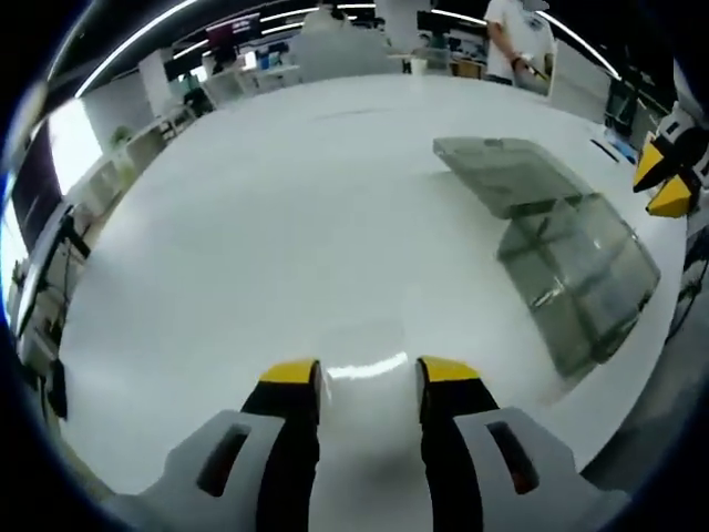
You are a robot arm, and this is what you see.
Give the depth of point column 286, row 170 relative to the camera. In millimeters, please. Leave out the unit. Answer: 267
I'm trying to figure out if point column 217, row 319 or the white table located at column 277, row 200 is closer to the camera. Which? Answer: point column 217, row 319
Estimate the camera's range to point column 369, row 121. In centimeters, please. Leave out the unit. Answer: 35.8
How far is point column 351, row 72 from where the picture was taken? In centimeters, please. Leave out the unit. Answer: 85.7
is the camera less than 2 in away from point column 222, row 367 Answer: No.
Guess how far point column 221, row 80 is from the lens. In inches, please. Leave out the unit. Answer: 50.6
